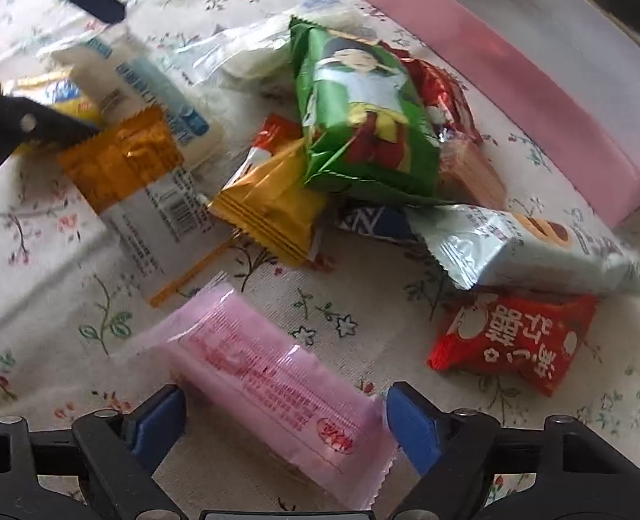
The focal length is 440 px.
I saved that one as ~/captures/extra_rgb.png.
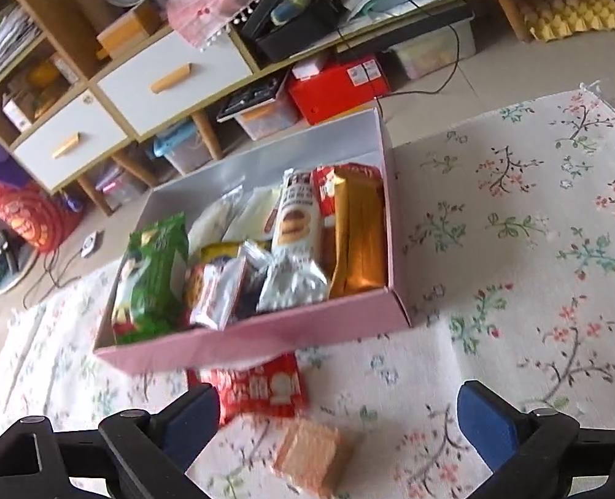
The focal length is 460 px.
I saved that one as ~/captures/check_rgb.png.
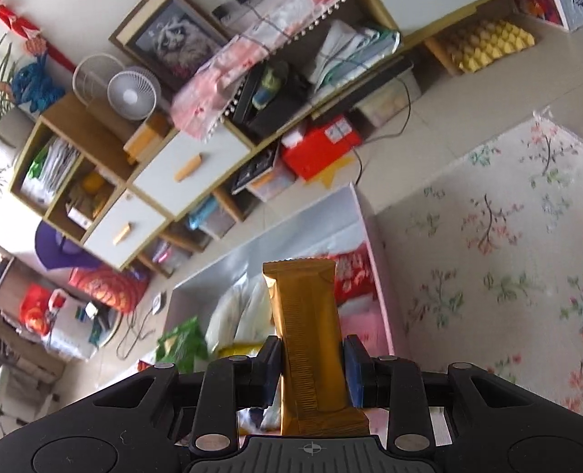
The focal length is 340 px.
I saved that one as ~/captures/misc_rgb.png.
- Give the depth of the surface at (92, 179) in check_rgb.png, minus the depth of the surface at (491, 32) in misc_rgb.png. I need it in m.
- 0.483 meters
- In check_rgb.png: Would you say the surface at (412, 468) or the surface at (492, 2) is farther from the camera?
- the surface at (492, 2)
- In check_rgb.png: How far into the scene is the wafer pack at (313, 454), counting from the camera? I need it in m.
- 0.235 meters
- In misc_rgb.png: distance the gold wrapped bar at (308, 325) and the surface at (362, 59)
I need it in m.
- 0.841 meters
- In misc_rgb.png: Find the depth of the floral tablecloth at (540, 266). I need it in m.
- 0.180 meters
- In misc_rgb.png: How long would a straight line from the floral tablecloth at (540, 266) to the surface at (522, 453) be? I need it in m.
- 0.185 meters
